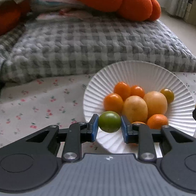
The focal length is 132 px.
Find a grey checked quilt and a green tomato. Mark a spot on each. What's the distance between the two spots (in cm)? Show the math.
Grey checked quilt: at (87, 50), depth ≈ 28.9 cm
Green tomato: at (109, 121), depth ≈ 14.5 cm
Offset in the image plane ≈ 13.4 cm
Depth offset = 28.9 - 14.5 = 14.4 cm
Straight-line distance = √(offset in the image plane² + depth offset²) = √(13.4² + 14.4²) = 19.7 cm
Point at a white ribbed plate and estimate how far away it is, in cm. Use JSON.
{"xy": [148, 73], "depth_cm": 28.2}
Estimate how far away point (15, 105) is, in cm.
23.9
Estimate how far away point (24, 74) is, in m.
0.266
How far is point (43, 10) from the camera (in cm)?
38.4
